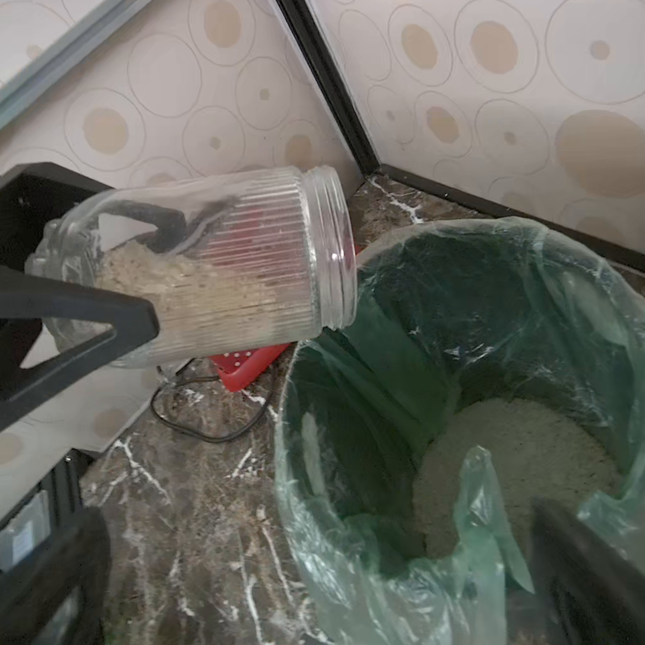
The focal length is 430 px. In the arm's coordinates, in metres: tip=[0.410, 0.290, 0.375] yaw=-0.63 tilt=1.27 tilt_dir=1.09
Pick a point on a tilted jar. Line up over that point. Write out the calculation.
Tilted jar: at (276, 246)
Spot straight below the gripper: (441, 614)
Offset right in the image ≈ -0.025 m
Offset up in the image ≈ 0.108 m
Image right, in the arm's axes = (cos(yaw), sin(yaw)) = (cos(-0.63), sin(-0.63)) = (0.808, -0.589)
Image up, in the arm's axes = (-sin(yaw), cos(yaw)) = (0.589, 0.808)
Move = offset right × image right + offset up × image up = -0.025 × (0.808, -0.589) + 0.108 × (0.589, 0.808) = (0.043, 0.102) m
Target = tip + move = (0.410, 0.290) + (0.043, 0.102) = (0.453, 0.392) m
Length of the move = √(0.043² + 0.102²) = 0.111 m
Lined up before the move (within 0.02 m)? 0.111 ≥ 0.02, so no
